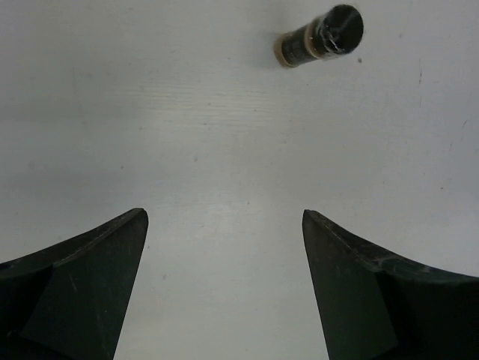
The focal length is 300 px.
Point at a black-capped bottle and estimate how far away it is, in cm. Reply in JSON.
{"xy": [331, 37], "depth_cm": 25.1}
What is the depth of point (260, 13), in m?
0.330
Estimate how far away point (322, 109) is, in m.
0.380
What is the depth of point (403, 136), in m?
0.431
